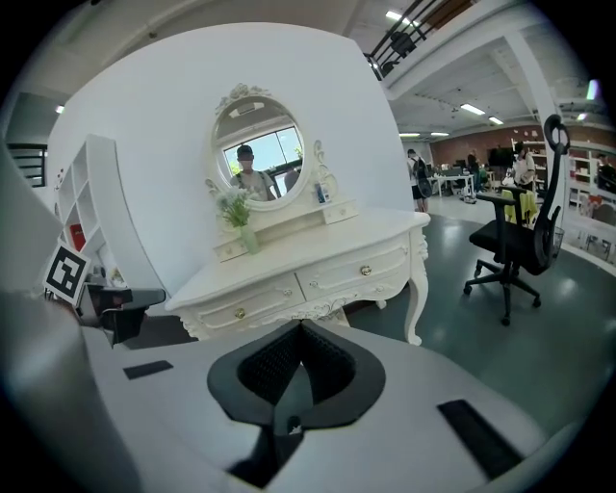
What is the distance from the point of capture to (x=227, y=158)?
2.023ft

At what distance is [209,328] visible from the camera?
399 mm

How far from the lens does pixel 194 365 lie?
4.5 centimetres

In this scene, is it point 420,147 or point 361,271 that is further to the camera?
point 420,147

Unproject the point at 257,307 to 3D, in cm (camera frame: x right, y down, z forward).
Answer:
(-15.0, 18.4, 41.3)

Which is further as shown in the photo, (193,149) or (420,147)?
(420,147)

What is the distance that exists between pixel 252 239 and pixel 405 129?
219.22 inches

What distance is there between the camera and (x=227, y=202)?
49.0 centimetres

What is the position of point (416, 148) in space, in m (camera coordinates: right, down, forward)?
(3.627, -3.270, 3.615)

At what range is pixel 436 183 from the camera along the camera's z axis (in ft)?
11.79

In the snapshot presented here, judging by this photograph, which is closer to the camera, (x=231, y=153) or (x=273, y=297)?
(x=273, y=297)

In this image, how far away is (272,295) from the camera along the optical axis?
1.362ft

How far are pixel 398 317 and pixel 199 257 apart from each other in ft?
4.33

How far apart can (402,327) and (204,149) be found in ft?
5.02

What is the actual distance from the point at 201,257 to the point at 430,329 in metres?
1.44

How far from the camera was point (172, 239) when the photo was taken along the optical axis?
0.67 m

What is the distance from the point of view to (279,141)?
0.64 meters
